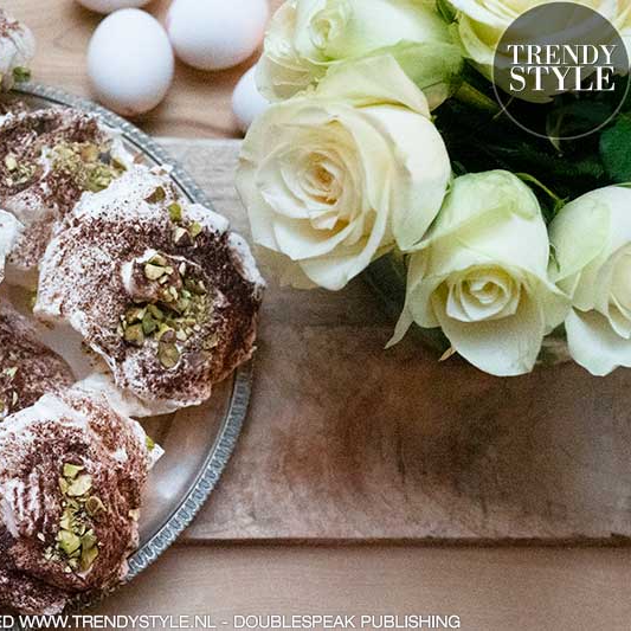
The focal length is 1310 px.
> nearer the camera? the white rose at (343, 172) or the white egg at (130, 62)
The white rose
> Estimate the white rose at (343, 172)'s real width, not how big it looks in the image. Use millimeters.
82 mm
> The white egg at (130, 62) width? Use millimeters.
44 mm
